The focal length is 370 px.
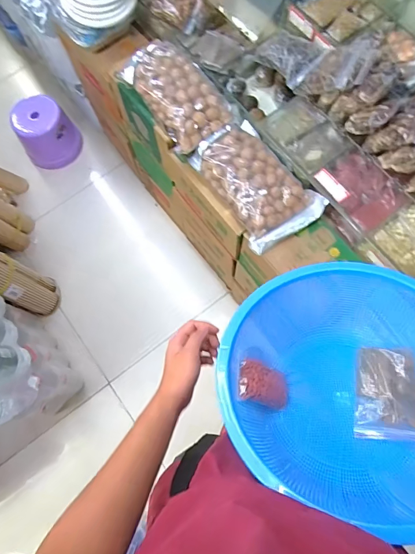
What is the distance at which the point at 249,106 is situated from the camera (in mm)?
1032

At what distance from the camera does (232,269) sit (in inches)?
48.12

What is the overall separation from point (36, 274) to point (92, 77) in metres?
0.73

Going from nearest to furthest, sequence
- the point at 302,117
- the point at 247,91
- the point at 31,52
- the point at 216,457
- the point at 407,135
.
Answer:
1. the point at 216,457
2. the point at 407,135
3. the point at 302,117
4. the point at 247,91
5. the point at 31,52

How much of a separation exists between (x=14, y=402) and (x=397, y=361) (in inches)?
40.02

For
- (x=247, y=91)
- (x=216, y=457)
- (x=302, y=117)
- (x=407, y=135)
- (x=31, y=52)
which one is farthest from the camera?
(x=31, y=52)

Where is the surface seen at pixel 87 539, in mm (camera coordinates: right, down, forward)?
(-132, 289, 411)

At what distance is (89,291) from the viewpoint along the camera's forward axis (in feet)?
6.15

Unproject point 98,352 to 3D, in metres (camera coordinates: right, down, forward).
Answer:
(-0.566, 0.392, 1.938)

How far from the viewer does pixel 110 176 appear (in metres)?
1.72

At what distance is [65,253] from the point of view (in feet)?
5.68

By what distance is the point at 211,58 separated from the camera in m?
1.05

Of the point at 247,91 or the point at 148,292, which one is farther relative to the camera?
the point at 148,292

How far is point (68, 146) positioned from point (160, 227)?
1.899 feet

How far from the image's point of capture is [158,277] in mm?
2044

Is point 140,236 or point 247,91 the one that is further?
point 140,236

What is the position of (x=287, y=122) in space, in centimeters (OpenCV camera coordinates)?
(20.7, -40.0, 96.6)

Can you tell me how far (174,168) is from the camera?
1.07m

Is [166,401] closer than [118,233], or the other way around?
[166,401]

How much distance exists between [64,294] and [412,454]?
161.5 centimetres

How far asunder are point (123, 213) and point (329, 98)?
1.18 m

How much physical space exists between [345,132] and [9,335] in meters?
1.09

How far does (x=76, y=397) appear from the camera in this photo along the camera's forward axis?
1417 millimetres
